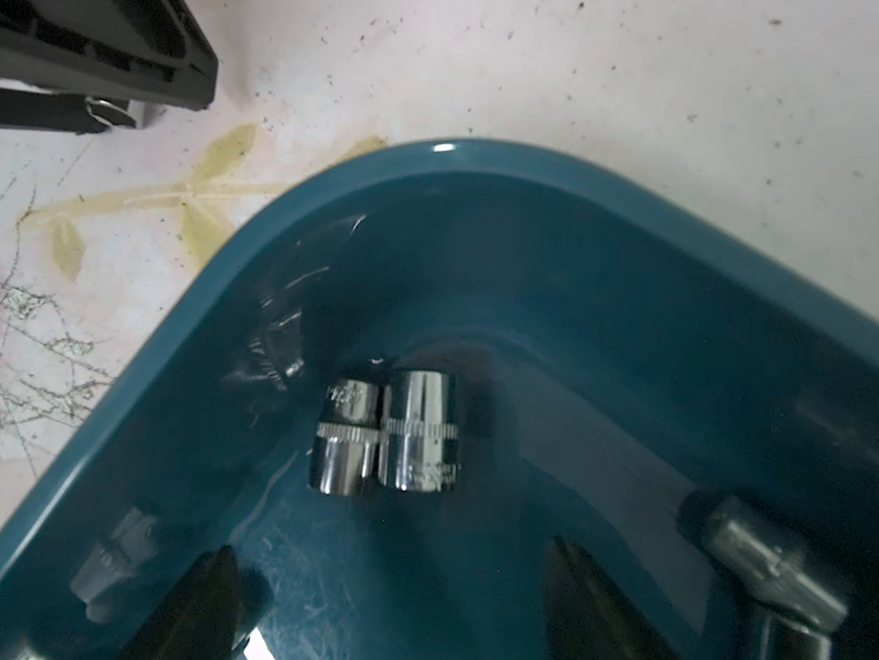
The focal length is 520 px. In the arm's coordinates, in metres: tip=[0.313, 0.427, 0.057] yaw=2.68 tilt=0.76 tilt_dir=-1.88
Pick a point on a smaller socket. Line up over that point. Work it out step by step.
Smaller socket: at (347, 436)
Spot straight below the gripper: (407, 542)
Gap right in the image ≈ -0.012 m
Gap up in the image ≈ 0.023 m
Image right, in the arm's axes = (cos(yaw), sin(yaw)) = (cos(2.68), sin(2.68)) = (-0.895, 0.445)
Image up, in the arm's axes = (-sin(yaw), cos(yaw)) = (-0.445, -0.895)
Move = gap right * image right + gap up * image up = -0.012 * (-0.895, 0.445) + 0.023 * (-0.445, -0.895) = (0.001, -0.026) m
New position = tip + move = (0.313, 0.427) + (0.001, -0.026) = (0.314, 0.401) m
Distance to move = sqrt(0.001^2 + (-0.026)^2) = 0.026 m
Already lined up (within 0.02 m)? 0.026 >= 0.02, so no
